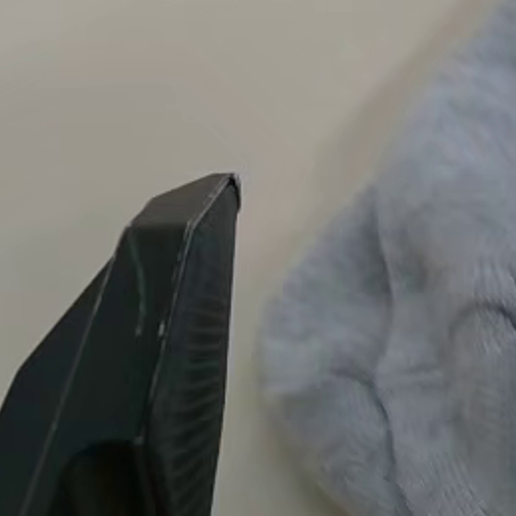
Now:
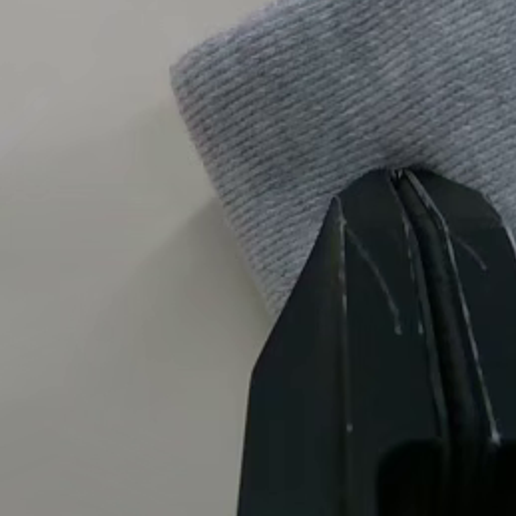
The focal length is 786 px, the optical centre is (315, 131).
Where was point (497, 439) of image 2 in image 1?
on the gripper
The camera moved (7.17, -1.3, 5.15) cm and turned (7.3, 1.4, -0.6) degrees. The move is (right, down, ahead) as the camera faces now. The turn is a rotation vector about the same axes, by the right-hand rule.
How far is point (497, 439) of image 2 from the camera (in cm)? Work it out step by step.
Match in image 1: it moves with the camera, so can't triangulate
Depth ≈ 5.6 cm
